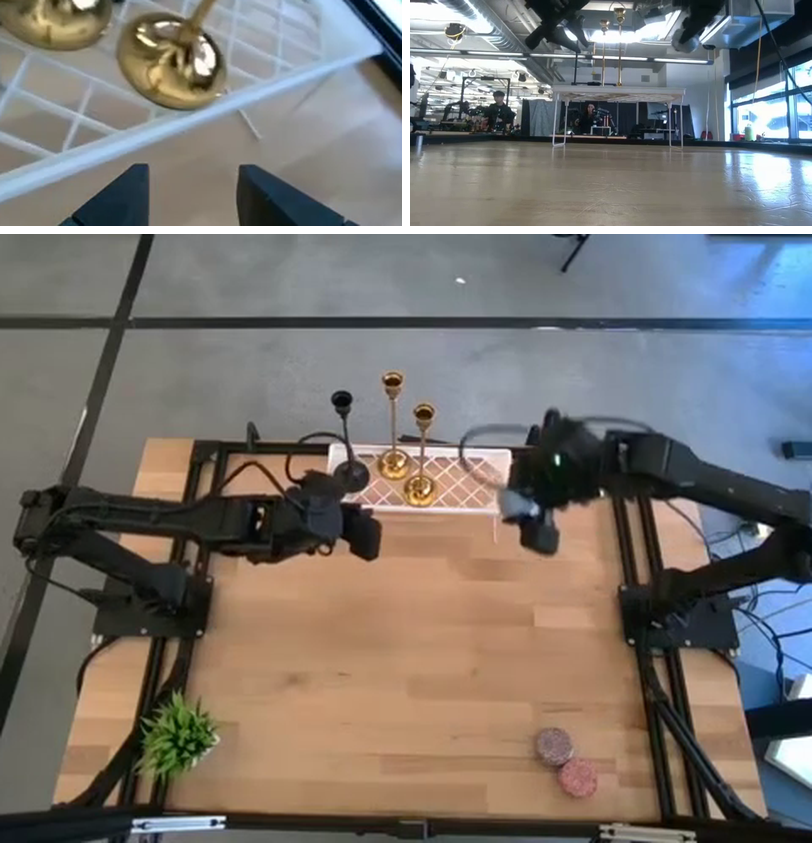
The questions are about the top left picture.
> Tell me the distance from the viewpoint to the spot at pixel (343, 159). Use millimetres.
492 millimetres
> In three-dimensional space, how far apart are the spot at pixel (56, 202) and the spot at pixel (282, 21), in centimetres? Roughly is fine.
22 centimetres
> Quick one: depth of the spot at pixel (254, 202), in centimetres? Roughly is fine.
9 centimetres
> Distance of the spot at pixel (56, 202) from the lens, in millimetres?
327 millimetres
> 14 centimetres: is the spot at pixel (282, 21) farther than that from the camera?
yes
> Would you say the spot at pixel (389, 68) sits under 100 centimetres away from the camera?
yes
